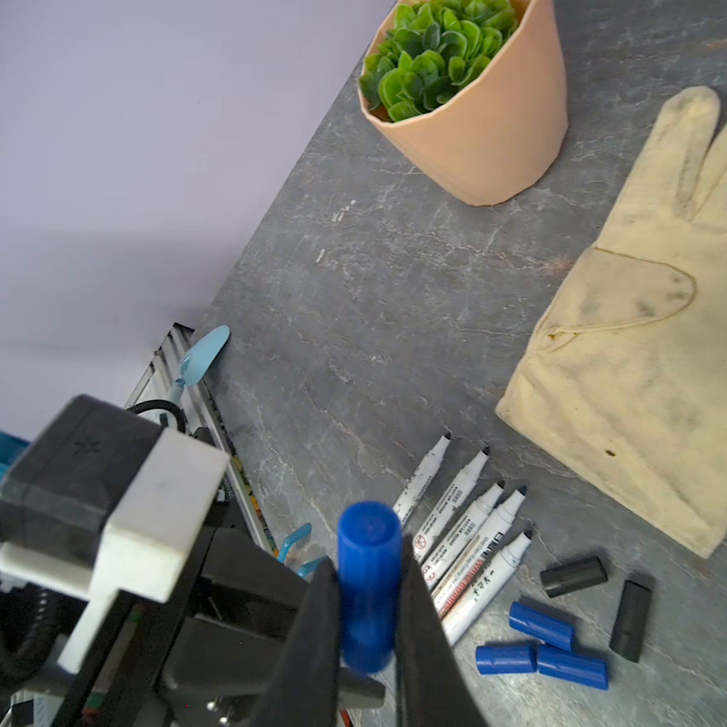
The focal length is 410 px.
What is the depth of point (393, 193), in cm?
43.7
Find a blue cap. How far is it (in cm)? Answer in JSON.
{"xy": [368, 535], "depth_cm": 7.7}
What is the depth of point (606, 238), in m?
0.28
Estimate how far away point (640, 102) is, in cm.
29.9
